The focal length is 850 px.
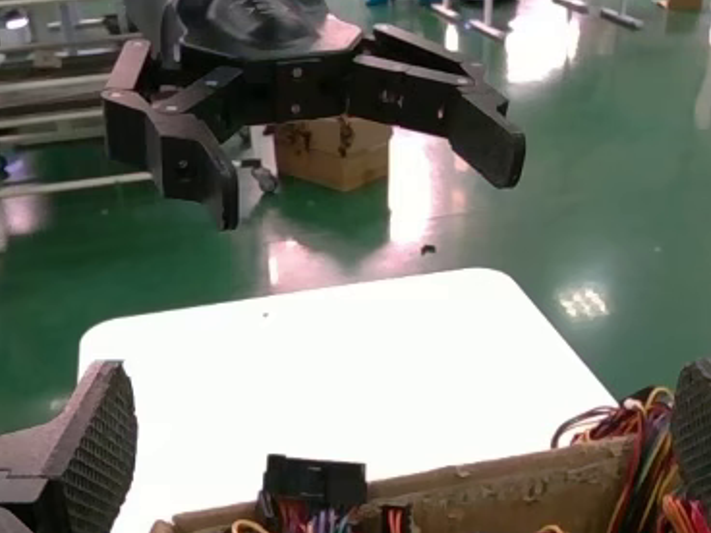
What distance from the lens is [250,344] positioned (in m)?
1.038

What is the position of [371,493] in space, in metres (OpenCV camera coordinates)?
(0.008, 0.113, 0.411)

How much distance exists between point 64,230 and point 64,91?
456 mm

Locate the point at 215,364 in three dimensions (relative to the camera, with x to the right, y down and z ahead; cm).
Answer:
(-16.8, 11.8, 100.1)

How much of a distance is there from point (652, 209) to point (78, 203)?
1962mm

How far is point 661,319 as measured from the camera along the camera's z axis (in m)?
2.299

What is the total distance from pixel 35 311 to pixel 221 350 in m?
1.408

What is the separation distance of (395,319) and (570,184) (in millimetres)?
2204

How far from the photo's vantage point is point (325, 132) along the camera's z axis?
293.2cm

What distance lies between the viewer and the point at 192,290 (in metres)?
2.364

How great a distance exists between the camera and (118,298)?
231.8cm

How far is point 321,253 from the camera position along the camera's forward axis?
259.0 cm

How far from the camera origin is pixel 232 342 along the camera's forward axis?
104.6cm

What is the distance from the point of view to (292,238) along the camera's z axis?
2696mm

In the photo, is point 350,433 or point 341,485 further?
point 350,433

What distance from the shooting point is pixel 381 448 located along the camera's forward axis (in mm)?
854

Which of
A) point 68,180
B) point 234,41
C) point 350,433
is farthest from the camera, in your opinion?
point 68,180

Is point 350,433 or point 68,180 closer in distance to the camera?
point 350,433

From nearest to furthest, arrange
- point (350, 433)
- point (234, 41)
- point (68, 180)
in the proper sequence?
point (234, 41), point (350, 433), point (68, 180)

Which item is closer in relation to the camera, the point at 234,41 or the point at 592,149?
the point at 234,41

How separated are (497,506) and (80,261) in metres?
2.281

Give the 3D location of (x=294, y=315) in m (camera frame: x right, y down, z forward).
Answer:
(-0.080, 0.066, 1.095)

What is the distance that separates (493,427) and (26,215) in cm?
234.2
